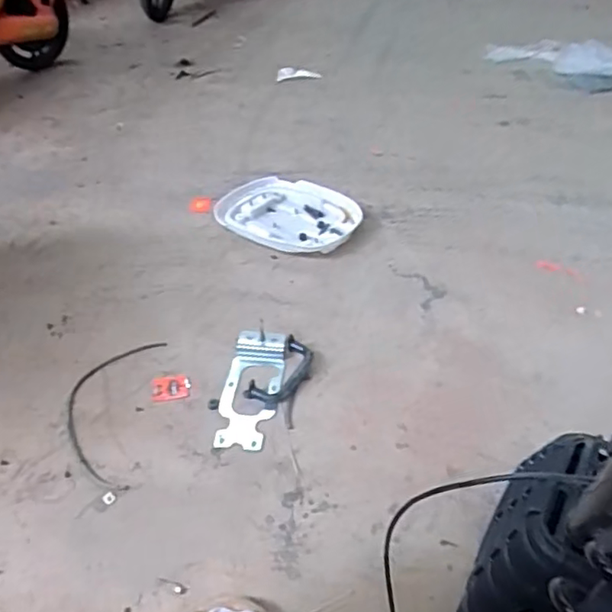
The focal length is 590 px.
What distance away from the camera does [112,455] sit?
3.152 ft

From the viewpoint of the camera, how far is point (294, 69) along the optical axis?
2.32 meters

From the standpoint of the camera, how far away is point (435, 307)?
123.9cm

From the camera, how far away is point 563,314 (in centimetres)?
119.8

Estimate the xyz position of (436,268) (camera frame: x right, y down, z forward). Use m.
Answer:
(0.295, -0.084, 1.336)

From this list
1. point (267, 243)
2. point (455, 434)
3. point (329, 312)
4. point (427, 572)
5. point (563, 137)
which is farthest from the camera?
point (563, 137)

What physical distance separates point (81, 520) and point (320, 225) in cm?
87.5

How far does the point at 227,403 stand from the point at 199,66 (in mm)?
1798

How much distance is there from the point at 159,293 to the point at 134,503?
496 mm

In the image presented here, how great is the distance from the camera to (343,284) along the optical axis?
1.28 metres

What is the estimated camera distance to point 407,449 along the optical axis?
962mm

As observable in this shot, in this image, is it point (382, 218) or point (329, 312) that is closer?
point (329, 312)

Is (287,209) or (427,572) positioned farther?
(287,209)

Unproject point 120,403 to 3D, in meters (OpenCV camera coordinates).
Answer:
(-0.336, 0.176, 1.047)

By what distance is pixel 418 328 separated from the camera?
119.2 cm

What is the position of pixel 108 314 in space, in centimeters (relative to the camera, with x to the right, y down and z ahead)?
(-41.5, 1.8, 121.5)

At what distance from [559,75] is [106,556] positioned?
2167 mm

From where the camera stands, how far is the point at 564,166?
157.2 cm

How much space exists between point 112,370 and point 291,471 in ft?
1.35

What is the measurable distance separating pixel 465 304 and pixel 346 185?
0.61 metres

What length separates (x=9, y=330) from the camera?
1.19 meters

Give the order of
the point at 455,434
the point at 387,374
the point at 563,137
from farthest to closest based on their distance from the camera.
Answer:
the point at 563,137
the point at 387,374
the point at 455,434

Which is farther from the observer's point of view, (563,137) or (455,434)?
(563,137)
